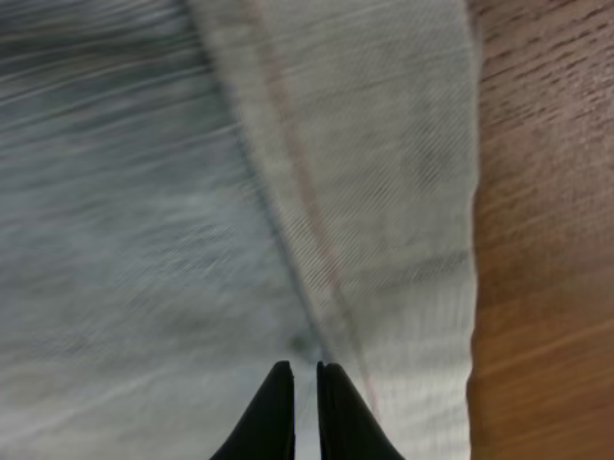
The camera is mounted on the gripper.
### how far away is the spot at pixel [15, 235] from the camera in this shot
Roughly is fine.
Maybe 9 cm.

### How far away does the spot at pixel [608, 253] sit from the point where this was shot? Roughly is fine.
Approximately 10 cm.

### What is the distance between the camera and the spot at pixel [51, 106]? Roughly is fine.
Roughly 7 cm from the viewpoint.

